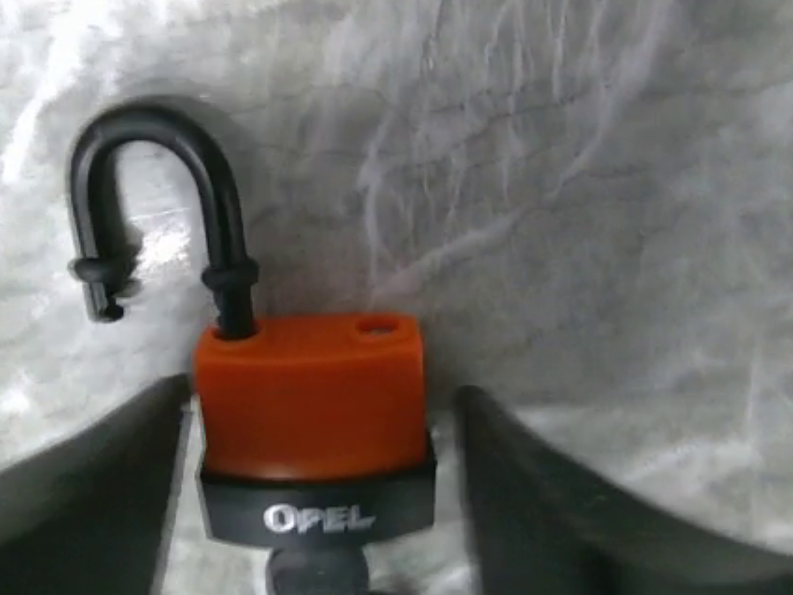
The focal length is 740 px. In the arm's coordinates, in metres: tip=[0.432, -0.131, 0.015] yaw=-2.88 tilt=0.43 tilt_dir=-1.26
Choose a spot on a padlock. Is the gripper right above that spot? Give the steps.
Padlock: at (320, 453)
Going straight down, the gripper lands at: (323, 396)
Gap right in the picture ≈ 0.001 m
Gap up in the picture ≈ -0.001 m
Picture right, in the arm's axes = (cos(yaw), sin(yaw)) = (cos(-2.88), sin(-2.88)) = (-0.966, -0.259)
Picture up, in the arm's axes = (-sin(yaw), cos(yaw)) = (0.259, -0.966)
Move = gap right * picture right + gap up * picture up = 0.001 * (-0.966, -0.259) + (-0.001) * (0.259, -0.966) = (-0.001, 0.001) m
Target = tip + move = (0.432, -0.131) + (-0.001, 0.001) = (0.431, -0.130) m
Distance to move = sqrt((-0.001)^2 + 0.001^2) = 0.001 m
Lined up (within 0.02 m)? 0.001 < 0.02, so yes
